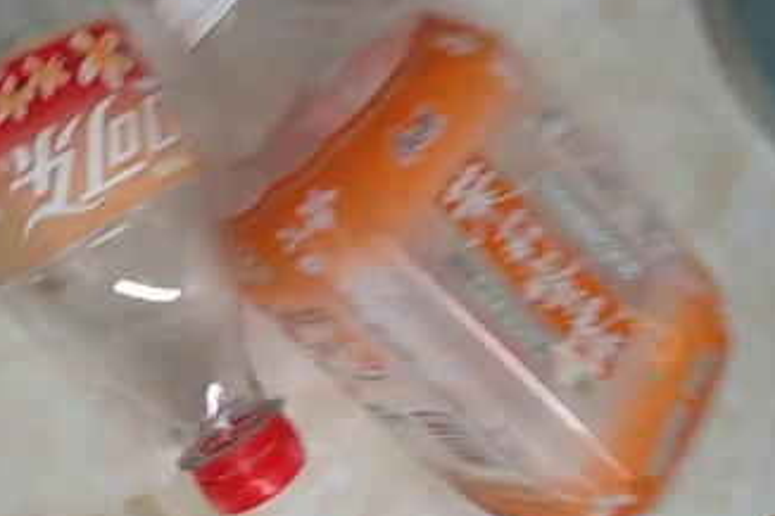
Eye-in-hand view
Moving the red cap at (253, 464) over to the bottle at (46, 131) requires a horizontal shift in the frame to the left.
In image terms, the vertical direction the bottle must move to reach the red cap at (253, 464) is down.
